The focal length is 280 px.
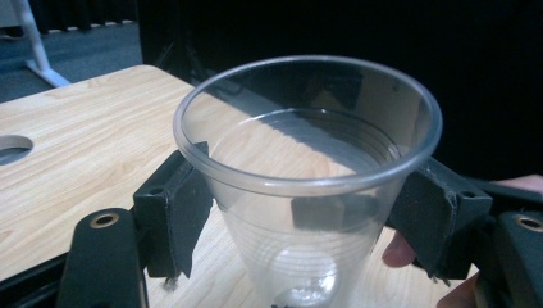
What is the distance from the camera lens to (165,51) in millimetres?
1317

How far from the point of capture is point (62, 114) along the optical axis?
0.342 m

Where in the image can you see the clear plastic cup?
(307,186)

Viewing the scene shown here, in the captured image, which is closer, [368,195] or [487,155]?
[368,195]

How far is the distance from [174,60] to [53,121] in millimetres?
1143

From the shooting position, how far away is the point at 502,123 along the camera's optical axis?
801 millimetres

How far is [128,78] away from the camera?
1.431 feet

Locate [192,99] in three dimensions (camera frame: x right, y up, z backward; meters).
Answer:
(-0.024, 0.017, -0.086)

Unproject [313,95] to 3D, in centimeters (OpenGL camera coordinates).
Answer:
(1.7, 2.4, -11.6)

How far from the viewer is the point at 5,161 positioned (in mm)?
287

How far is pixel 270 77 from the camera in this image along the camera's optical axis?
4.38 inches

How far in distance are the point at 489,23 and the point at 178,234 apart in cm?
94.8

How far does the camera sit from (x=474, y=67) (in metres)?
0.776

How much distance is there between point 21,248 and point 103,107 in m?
0.208

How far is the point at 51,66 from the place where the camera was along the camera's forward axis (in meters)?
1.499

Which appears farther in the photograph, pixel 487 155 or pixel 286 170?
pixel 487 155

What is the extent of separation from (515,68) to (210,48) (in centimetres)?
114.0

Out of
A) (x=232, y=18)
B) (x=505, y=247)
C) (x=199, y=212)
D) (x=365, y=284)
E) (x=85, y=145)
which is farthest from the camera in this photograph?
(x=232, y=18)
